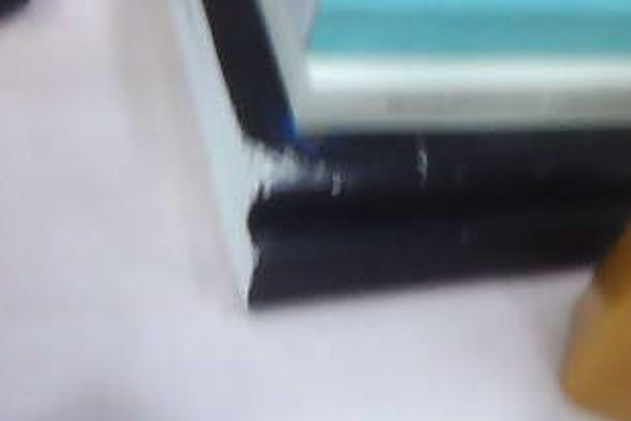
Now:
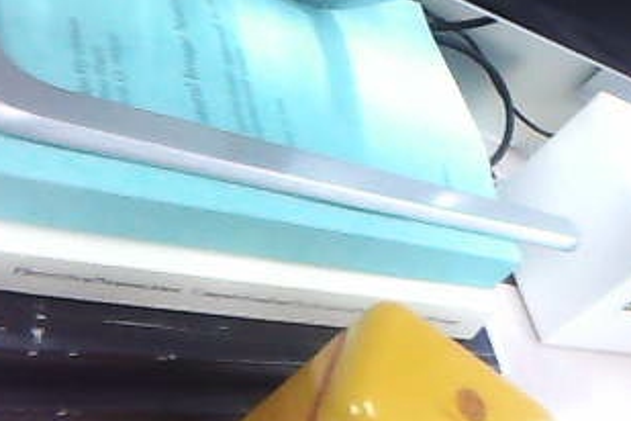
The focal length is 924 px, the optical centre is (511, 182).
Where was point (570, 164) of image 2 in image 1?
out of view
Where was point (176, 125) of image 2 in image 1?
out of view
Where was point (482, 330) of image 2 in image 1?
out of view
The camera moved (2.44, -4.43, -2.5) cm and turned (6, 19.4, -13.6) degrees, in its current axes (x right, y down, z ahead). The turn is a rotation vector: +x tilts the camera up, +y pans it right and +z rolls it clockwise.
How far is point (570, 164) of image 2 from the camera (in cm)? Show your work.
Match in image 1: out of view, so can't triangulate
Estimated depth ≈ 61.4 cm
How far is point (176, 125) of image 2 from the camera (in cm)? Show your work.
Match in image 1: out of view, so can't triangulate
Estimated depth ≈ 33.3 cm
